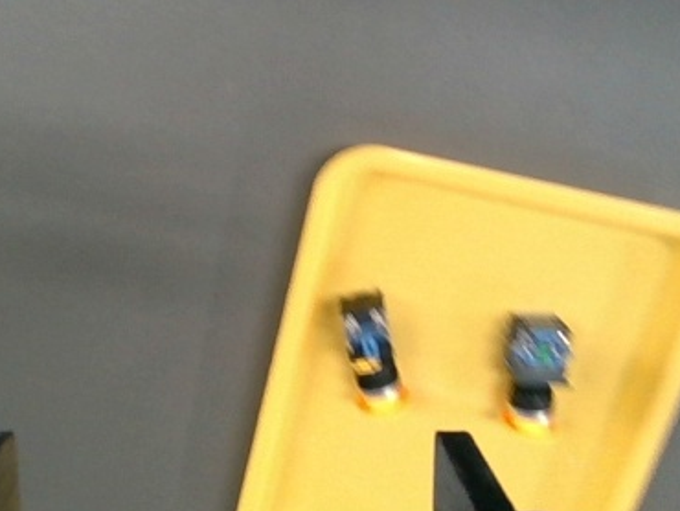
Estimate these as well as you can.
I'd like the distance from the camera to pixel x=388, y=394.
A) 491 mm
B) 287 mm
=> A
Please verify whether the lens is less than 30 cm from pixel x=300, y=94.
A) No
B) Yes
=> A
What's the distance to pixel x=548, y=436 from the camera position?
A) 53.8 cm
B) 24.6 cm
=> A
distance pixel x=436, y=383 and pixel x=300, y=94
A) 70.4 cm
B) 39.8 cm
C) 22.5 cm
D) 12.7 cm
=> C
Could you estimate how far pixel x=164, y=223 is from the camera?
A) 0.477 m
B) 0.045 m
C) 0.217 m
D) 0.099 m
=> A
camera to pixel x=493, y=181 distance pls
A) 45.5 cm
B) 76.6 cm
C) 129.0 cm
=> A
